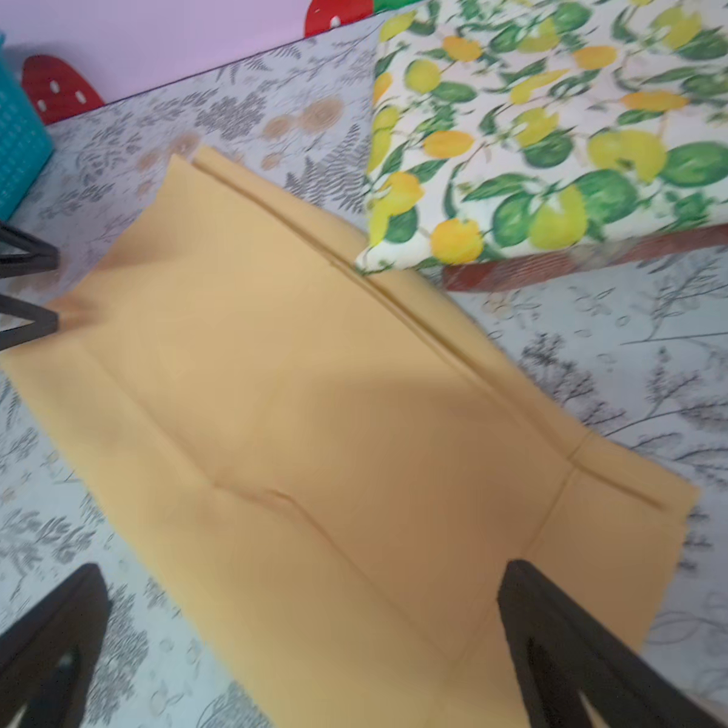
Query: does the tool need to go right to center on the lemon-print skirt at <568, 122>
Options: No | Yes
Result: Yes
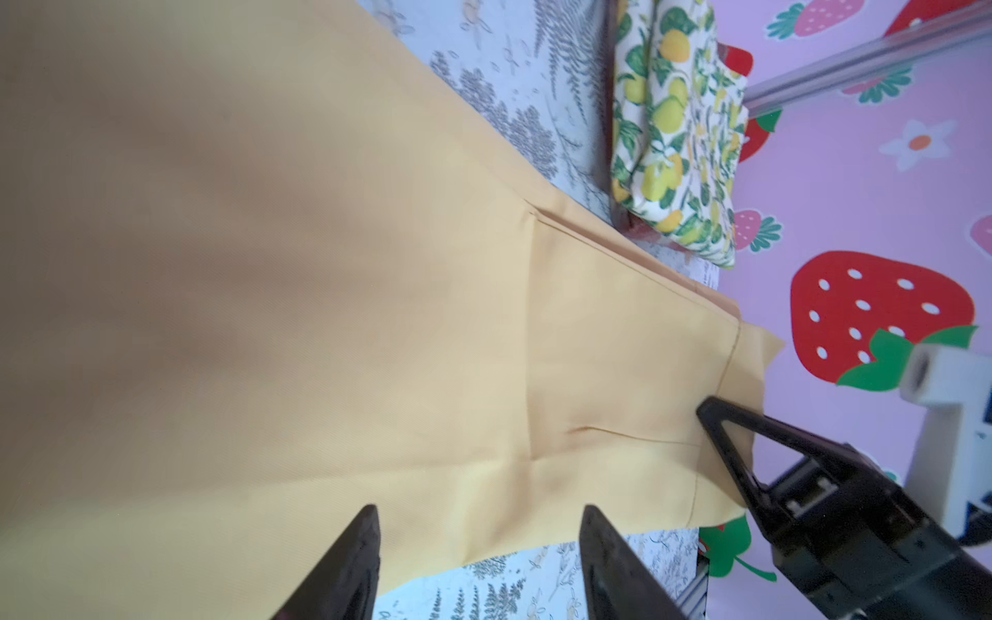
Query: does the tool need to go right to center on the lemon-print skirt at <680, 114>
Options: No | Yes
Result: Yes
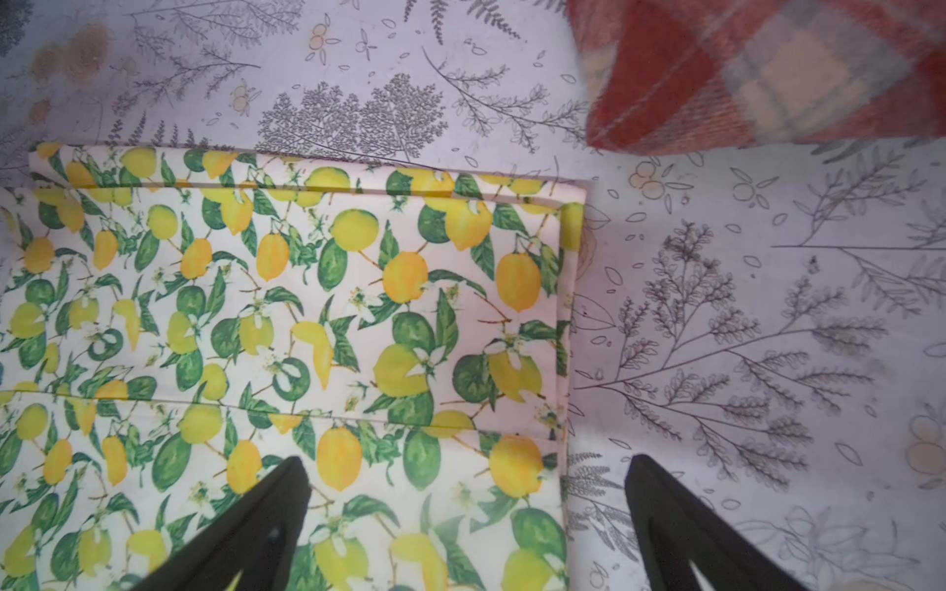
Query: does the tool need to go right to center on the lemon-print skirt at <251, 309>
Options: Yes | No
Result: No
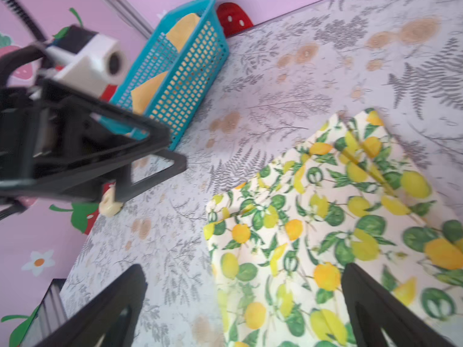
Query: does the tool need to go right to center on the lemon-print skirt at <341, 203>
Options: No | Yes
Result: Yes
